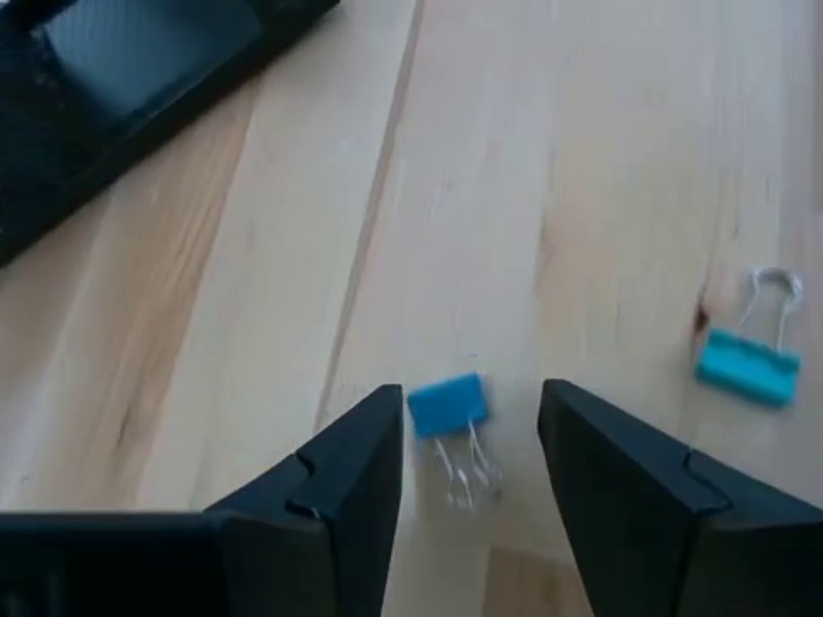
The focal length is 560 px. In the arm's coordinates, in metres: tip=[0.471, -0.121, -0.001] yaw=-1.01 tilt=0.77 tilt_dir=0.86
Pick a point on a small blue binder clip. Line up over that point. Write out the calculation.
Small blue binder clip: at (448, 408)
Where the gripper would land: (476, 410)
Gap right in the image ≈ -0.005 m
Gap up in the image ≈ 0.001 m
Image right, in the arm's axes = (cos(yaw), sin(yaw)) = (cos(-1.01), sin(-1.01)) = (0.532, -0.847)
Image up, in the arm's axes = (-sin(yaw), cos(yaw)) = (0.847, 0.532)
Move = gap right × image right + gap up × image up = -0.005 × (0.532, -0.847) + 0.001 × (0.847, 0.532) = (-0.002, 0.005) m
Goal = tip + move = (0.471, -0.121) + (-0.002, 0.005) = (0.469, -0.116) m
Length of the move = √((-0.002)² + 0.005²) = 0.005 m
Lined up before moving (within 0.02 m)? 0.005 < 0.02, so yes
